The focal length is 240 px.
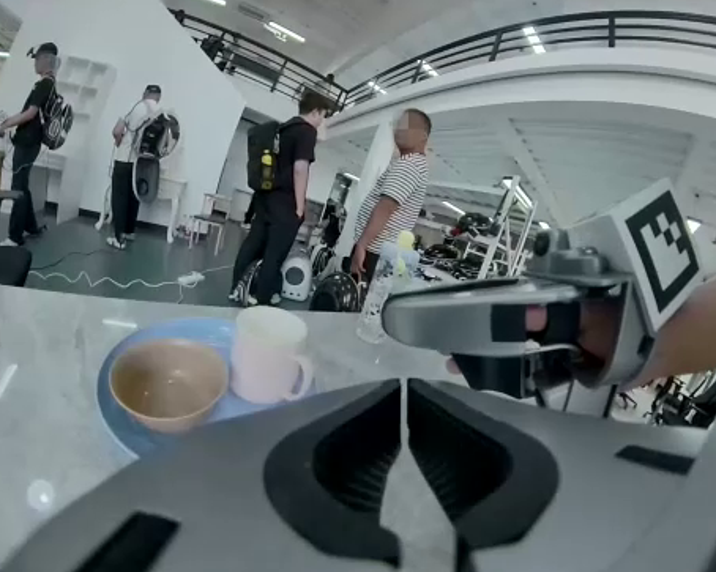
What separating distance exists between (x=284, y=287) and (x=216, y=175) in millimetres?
2102

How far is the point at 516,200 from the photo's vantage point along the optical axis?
151.8 cm

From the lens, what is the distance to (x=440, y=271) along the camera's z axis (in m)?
2.140

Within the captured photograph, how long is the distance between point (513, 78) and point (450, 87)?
0.742 metres

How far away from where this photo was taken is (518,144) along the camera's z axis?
2.137m

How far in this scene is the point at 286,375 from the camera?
0.887 ft

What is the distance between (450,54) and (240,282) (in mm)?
3780

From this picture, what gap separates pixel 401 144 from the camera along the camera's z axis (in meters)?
1.151

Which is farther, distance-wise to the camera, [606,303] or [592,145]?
[592,145]

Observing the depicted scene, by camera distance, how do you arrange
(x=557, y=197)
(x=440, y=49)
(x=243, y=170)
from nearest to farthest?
(x=440, y=49)
(x=557, y=197)
(x=243, y=170)

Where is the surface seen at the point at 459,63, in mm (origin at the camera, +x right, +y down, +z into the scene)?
(1263, -3060, 2240)

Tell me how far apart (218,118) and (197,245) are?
1.733 meters

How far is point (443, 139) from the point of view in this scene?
321.2 centimetres

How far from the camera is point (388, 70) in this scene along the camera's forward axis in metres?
3.263

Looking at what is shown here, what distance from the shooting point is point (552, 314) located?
0.098 metres

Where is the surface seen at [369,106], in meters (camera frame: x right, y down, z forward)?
(0.085, -2.809, 3.138)

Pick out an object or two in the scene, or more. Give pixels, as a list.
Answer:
- bowl [171,385]

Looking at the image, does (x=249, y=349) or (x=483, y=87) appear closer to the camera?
(x=249, y=349)
